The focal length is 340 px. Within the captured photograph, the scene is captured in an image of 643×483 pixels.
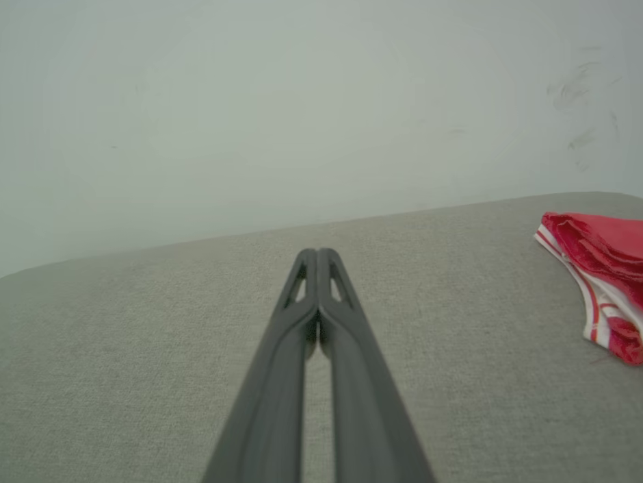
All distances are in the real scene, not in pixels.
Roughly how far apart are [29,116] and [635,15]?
1098mm

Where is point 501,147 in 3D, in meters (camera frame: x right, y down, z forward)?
(0.316, -0.166, 0.589)

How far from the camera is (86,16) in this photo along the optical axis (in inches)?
21.90

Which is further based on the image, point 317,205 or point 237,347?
point 317,205

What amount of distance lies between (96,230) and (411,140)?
0.735 metres

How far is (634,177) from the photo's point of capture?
1.914 feet

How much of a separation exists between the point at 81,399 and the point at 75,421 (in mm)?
22

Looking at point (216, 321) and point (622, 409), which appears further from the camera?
point (216, 321)

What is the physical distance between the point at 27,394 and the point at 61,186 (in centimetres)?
60.5

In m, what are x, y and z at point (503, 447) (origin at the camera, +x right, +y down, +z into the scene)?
(0.103, 0.117, 0.189)

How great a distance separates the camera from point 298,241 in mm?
456

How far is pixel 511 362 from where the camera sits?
233 mm

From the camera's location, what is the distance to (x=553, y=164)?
591mm

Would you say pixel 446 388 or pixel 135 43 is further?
pixel 135 43

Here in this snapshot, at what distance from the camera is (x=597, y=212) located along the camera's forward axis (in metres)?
0.396

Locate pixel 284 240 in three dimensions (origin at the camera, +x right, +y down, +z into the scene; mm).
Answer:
(-54, -3, 472)

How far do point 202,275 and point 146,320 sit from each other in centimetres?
8.9

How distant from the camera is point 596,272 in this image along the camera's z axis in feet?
0.856

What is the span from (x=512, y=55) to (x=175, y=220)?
706mm

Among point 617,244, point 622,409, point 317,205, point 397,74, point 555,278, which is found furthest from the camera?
point 317,205

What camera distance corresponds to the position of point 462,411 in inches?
8.26

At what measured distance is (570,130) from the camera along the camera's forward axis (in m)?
0.562

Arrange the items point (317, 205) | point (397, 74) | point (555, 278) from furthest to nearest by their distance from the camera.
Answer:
point (317, 205) > point (397, 74) > point (555, 278)
